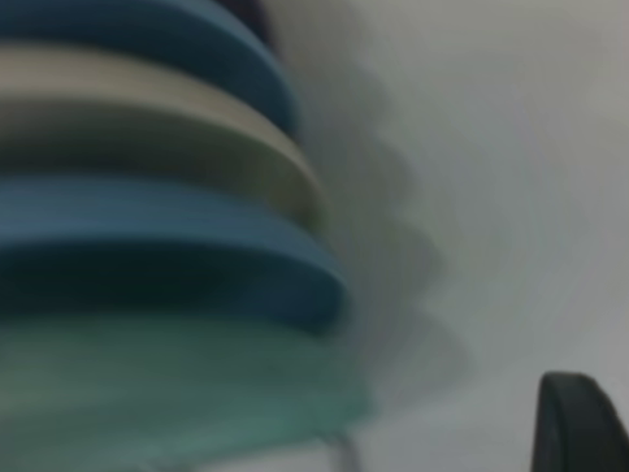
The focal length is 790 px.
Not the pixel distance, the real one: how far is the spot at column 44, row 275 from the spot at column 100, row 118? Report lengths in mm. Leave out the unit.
49

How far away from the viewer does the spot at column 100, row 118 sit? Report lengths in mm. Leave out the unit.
227

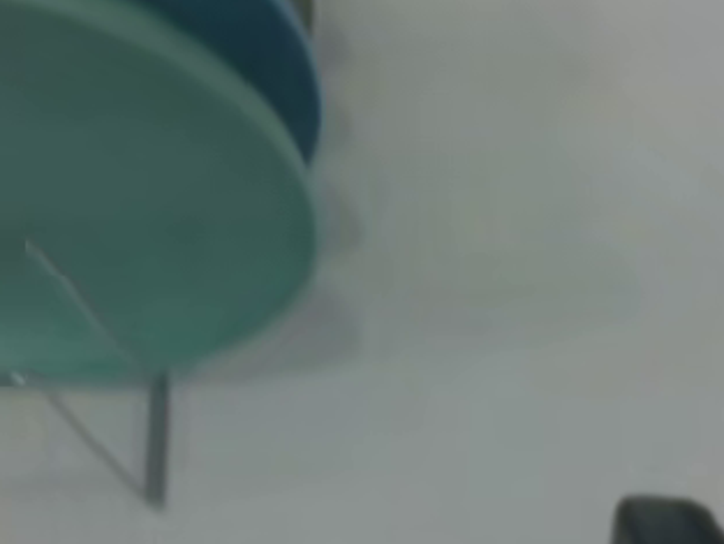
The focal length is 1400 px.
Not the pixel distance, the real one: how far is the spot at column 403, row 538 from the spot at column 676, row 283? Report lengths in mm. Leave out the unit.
125

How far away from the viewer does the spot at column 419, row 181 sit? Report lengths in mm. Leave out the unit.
490

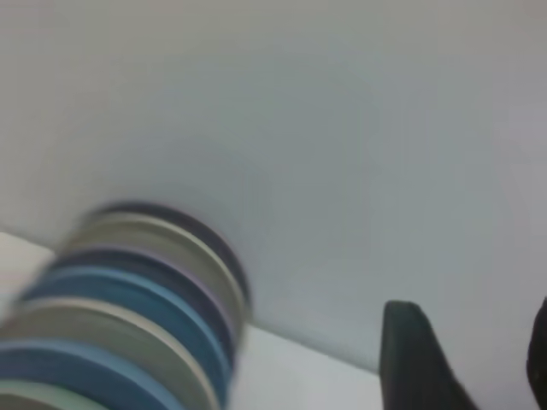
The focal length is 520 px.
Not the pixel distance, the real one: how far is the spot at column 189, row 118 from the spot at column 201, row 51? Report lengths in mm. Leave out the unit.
62

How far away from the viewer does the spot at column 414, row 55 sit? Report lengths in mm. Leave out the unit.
369

